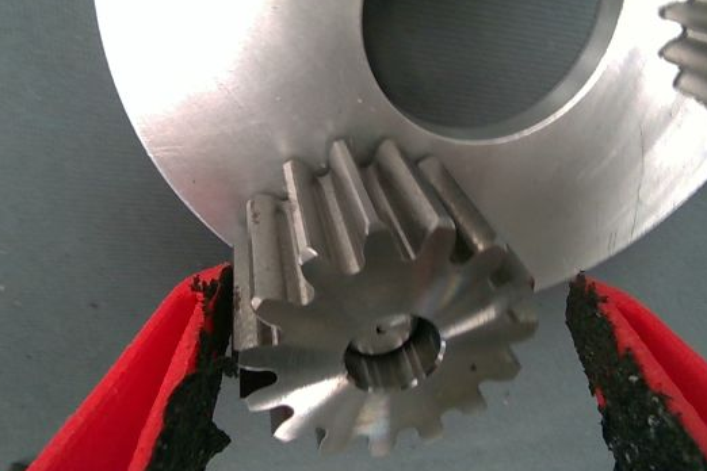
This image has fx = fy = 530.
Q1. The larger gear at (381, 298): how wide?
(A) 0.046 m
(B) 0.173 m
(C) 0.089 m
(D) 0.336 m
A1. (A) 0.046 m

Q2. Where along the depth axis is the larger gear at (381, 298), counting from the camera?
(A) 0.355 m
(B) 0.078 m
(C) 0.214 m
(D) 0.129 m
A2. (B) 0.078 m

